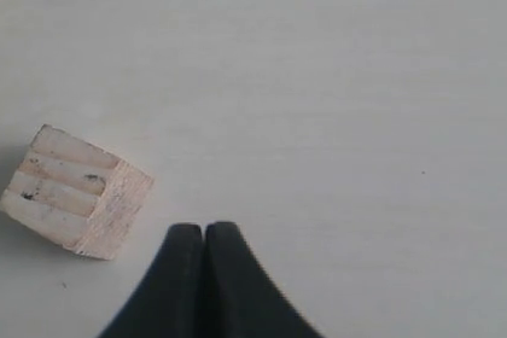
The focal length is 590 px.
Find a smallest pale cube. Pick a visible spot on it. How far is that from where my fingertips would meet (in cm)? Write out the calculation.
Where the fingertips would meet: pixel (203, 269), depth: about 12.0 cm
Smallest pale cube: pixel (73, 192), depth: about 29.1 cm
Forward = object depth - fingertip depth = 29.1 - 12.0 = 17.1 cm
Right of the fingertips: about -6.2 cm
Down from the fingertips: about 1.0 cm
Total distance = sqrt(forward^2 + right^2 + down^2) = sqrt(17.1^2 + (-6.2)^2 + 1.0^2) = 18.2 cm
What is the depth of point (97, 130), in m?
0.356
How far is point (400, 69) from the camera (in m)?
0.316
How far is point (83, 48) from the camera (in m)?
0.379
